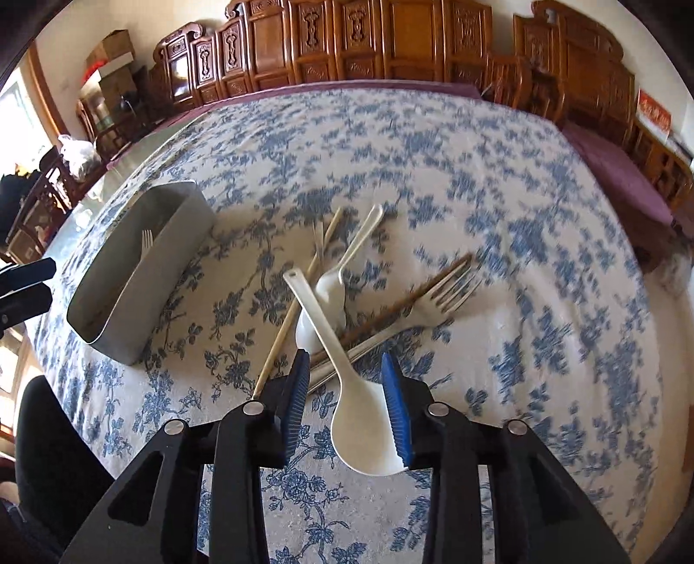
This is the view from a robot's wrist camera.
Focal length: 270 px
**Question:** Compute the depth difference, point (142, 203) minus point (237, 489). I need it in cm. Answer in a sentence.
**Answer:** Along the optical axis, point (142, 203) is offset behind point (237, 489) by 22.1cm.

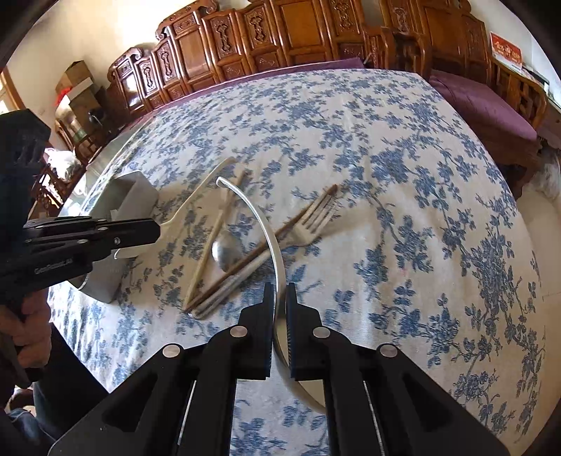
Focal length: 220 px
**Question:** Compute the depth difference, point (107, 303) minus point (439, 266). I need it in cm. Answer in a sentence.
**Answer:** Along the optical axis, point (107, 303) is offset behind point (439, 266) by 7.0cm.

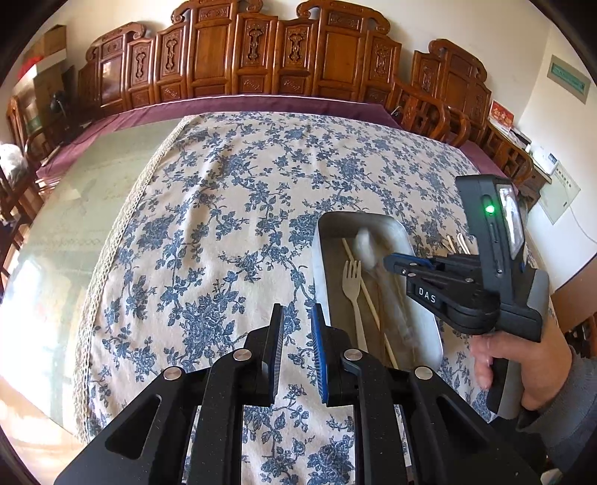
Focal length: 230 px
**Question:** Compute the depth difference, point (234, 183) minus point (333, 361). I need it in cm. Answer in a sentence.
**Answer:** Along the optical axis, point (234, 183) is offset behind point (333, 361) by 28.9cm.

